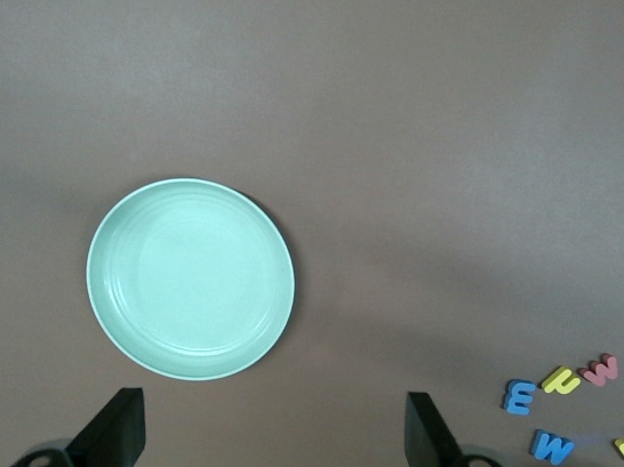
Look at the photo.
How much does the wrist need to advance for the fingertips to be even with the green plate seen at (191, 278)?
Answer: 279 millimetres
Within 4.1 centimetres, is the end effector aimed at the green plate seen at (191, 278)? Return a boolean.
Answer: false
